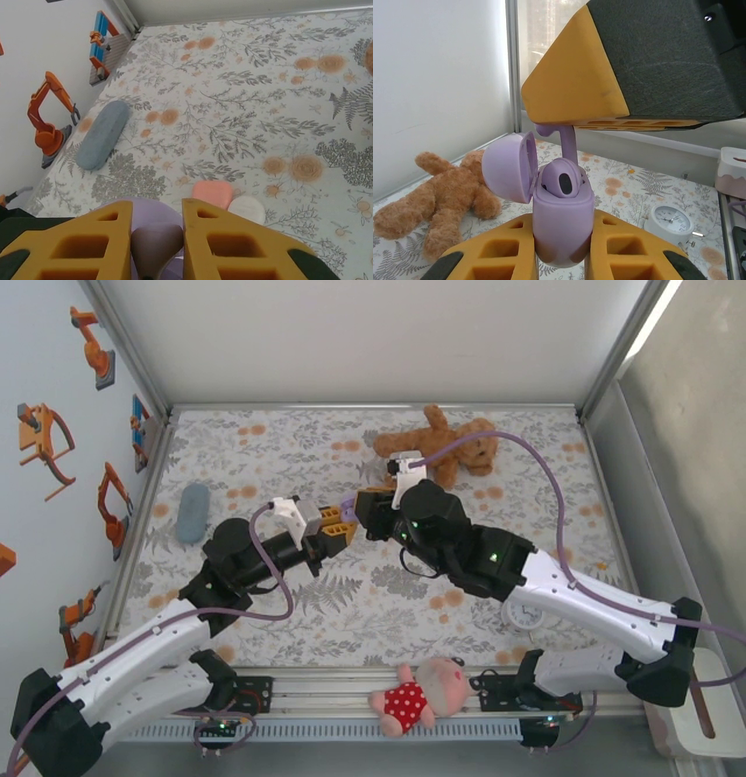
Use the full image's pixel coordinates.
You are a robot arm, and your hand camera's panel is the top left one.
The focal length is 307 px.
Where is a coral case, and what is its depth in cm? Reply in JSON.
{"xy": [213, 191], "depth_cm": 43.8}
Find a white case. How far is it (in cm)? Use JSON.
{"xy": [246, 208], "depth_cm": 40.2}
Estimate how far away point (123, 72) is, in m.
0.77
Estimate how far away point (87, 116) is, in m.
0.73
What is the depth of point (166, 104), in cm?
62.4
